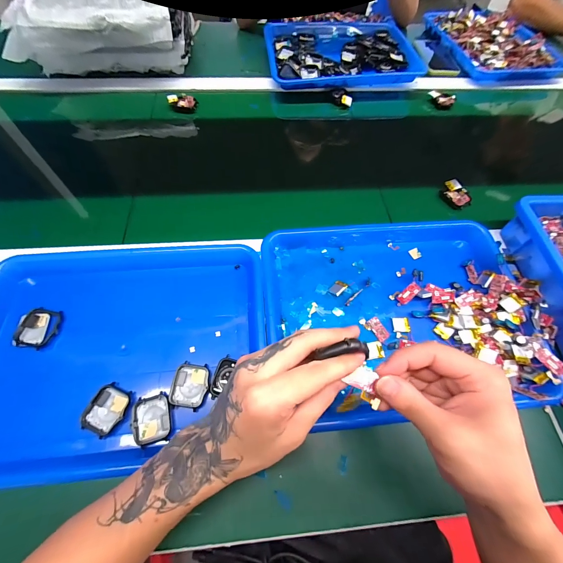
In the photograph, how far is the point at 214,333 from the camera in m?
0.340

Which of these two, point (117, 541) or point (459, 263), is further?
point (459, 263)

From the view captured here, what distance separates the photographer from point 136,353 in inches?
12.99

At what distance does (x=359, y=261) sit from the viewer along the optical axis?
394 millimetres

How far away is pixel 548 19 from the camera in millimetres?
732

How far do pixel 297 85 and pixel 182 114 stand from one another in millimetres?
246

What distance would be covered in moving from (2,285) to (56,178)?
0.566 m

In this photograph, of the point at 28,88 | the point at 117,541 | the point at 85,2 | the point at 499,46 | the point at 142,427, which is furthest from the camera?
the point at 499,46

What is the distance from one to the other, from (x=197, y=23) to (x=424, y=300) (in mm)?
865

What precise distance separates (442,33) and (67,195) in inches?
42.43

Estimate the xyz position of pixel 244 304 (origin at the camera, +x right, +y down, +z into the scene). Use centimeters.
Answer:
(-4.8, 3.0, 36.0)

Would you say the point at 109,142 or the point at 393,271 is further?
the point at 109,142

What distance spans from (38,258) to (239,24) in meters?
0.751

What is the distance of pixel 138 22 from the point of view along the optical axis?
493mm

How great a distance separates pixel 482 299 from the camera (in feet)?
1.179

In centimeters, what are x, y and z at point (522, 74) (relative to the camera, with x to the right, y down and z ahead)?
(54.1, -46.4, 61.9)

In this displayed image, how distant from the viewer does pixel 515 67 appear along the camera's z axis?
0.608 meters

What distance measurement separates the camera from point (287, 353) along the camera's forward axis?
19.5cm

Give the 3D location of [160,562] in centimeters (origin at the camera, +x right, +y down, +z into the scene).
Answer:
(-30.5, 70.4, 69.1)

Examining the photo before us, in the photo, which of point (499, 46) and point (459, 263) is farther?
point (499, 46)

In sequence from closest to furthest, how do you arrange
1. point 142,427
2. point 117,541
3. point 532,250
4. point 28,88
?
point 117,541 → point 142,427 → point 532,250 → point 28,88

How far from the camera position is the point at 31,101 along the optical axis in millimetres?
583

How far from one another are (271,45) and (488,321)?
68.7 centimetres
